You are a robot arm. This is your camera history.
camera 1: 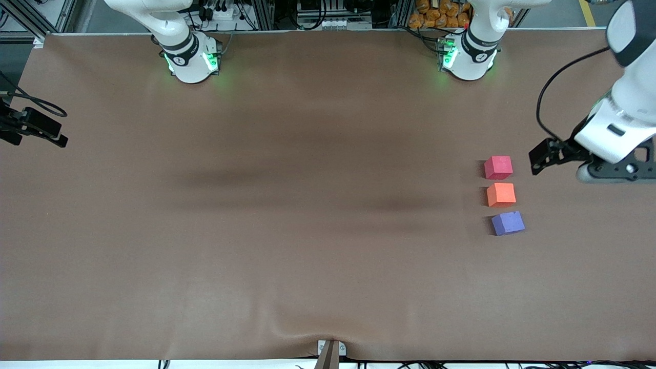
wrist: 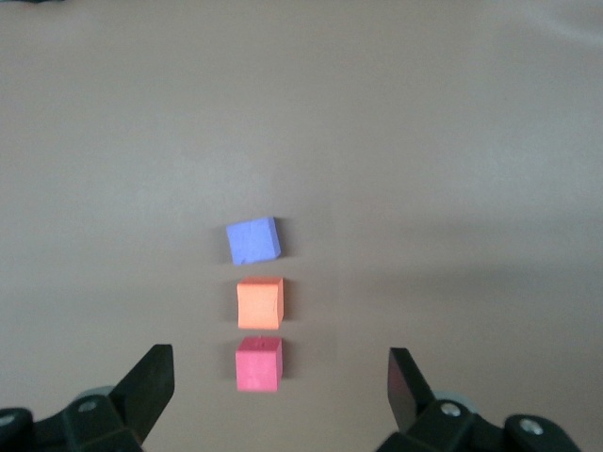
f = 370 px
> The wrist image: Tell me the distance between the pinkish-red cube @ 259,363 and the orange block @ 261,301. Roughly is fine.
Approx. 4 in
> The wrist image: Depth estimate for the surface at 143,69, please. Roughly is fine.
Approx. 22 in
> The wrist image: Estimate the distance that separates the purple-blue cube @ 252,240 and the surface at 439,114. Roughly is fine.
Approx. 13 in
